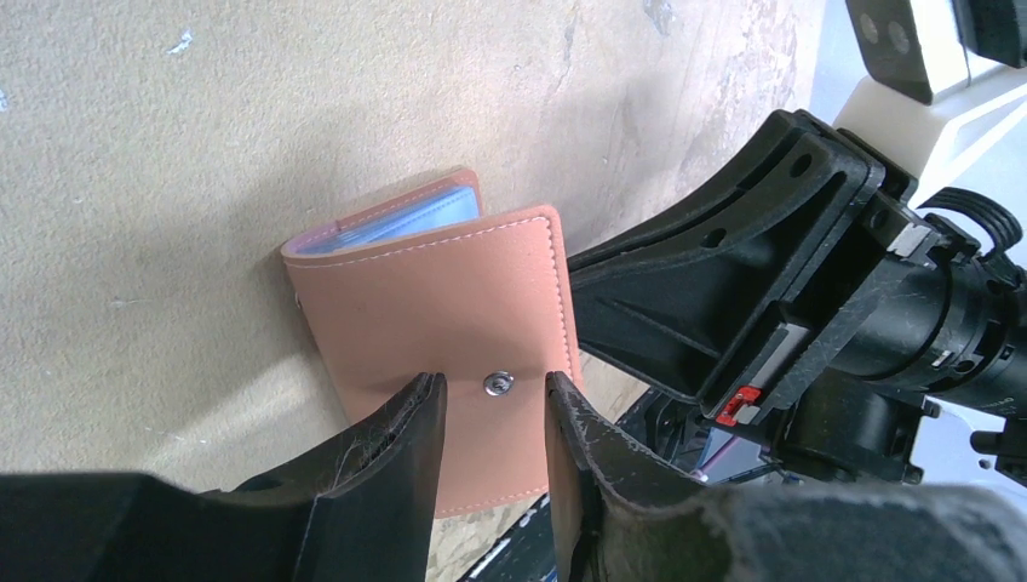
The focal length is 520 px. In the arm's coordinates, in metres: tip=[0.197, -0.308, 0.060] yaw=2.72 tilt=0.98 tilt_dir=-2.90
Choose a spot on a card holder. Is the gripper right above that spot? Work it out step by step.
Card holder: pixel (432, 287)
Going straight down, the gripper lands at: (478, 378)
Gap right in the picture ≈ -0.011 m
Gap up in the picture ≈ 0.029 m
Picture right, in the arm's axes = (cos(yaw), sin(yaw)) = (cos(2.72), sin(2.72)) = (-0.912, 0.409)
Picture up, in the arm's axes = (-sin(yaw), cos(yaw)) = (-0.409, -0.912)
Move = gap right × picture right + gap up × picture up = -0.011 × (-0.912, 0.409) + 0.029 × (-0.409, -0.912) = (-0.002, -0.031) m
Target = tip + move = (0.197, -0.308) + (-0.002, -0.031) = (0.195, -0.339) m
Length of the move = √((-0.002)² + (-0.031)²) = 0.031 m
Lined up (within 0.02 m)? 0.031 ≥ 0.02, so no
